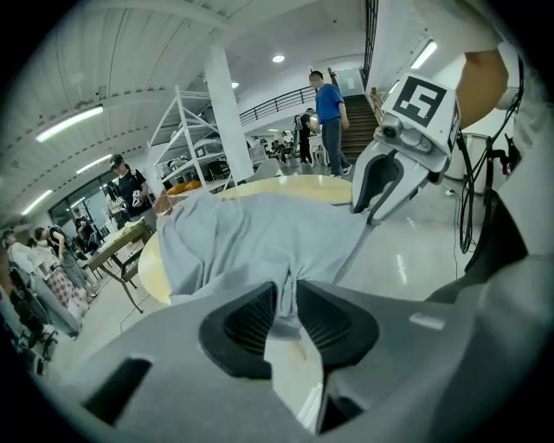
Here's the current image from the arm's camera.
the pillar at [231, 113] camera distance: 1.41m.
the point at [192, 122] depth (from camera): 1.39m.
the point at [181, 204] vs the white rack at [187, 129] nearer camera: The point at [181, 204].
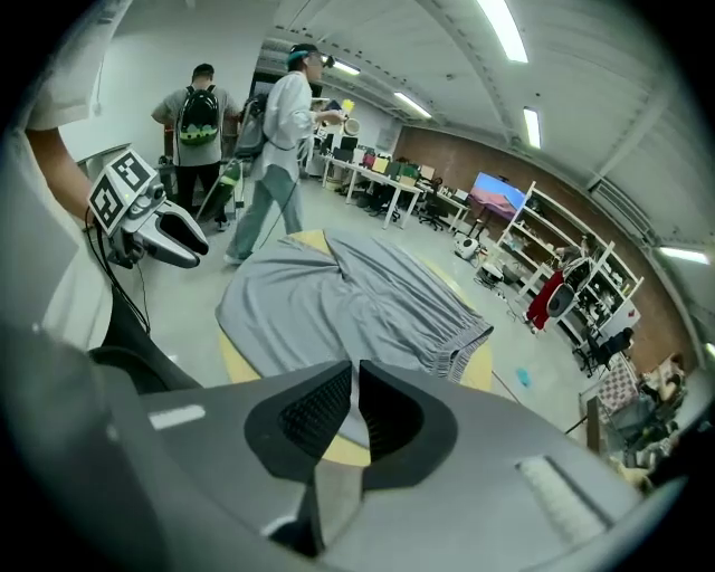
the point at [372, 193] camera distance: 3.25m.
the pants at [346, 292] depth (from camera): 0.34m.
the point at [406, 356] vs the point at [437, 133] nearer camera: The point at [406, 356].
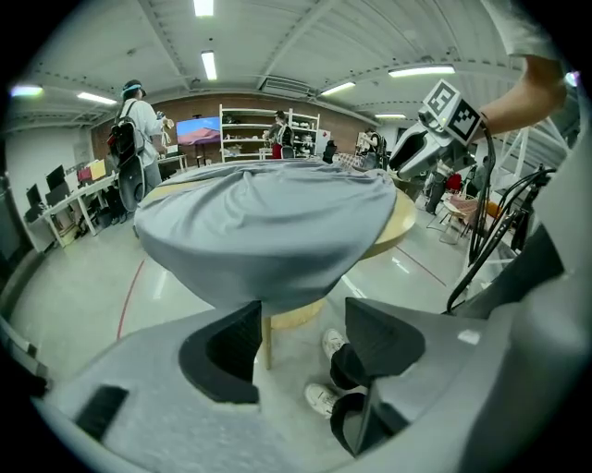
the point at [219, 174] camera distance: 0.25m.
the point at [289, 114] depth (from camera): 3.51m.
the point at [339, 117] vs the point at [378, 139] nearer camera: The point at [378, 139].
